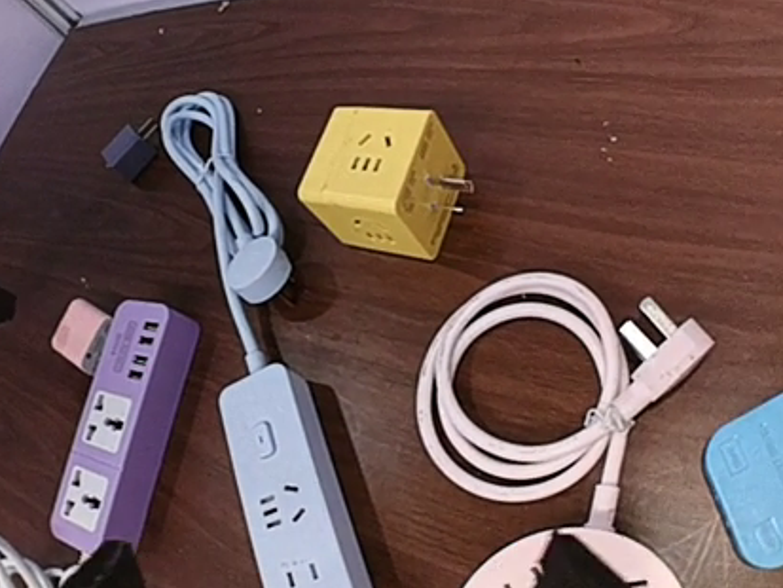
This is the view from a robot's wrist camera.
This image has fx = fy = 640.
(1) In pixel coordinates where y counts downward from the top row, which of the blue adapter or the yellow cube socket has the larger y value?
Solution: the blue adapter
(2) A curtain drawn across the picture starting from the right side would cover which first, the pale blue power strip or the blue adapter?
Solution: the blue adapter
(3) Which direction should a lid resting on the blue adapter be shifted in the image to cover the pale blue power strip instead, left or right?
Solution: left
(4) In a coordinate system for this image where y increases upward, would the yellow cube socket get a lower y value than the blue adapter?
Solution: no
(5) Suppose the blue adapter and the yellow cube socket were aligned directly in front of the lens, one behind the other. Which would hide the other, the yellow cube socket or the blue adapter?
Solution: the blue adapter
